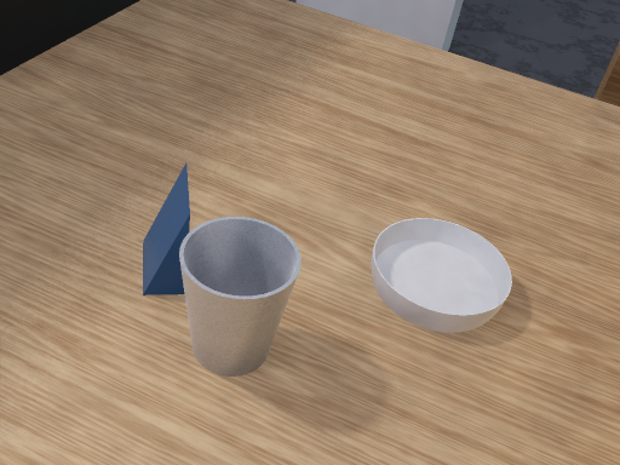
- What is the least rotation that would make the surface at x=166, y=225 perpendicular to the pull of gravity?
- 68°
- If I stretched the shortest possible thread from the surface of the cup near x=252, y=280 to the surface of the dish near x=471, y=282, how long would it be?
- 10.6 centimeters
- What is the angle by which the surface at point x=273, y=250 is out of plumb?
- 8°
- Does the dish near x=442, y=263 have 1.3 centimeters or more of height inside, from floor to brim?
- yep
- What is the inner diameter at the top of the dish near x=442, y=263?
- 12.5 centimeters
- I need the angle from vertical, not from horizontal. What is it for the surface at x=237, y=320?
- 8°
